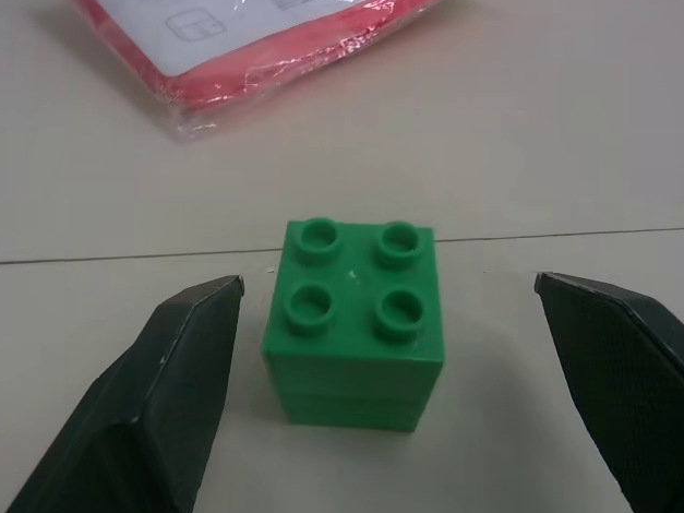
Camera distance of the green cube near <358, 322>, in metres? 0.079 metres
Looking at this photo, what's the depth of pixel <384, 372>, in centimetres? 7.9 centimetres
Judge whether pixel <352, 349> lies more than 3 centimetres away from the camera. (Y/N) Y
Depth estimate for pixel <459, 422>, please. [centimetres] 9.7 centimetres
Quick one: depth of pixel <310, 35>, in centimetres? 17.8 centimetres
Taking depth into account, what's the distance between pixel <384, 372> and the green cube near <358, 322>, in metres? 0.010 metres
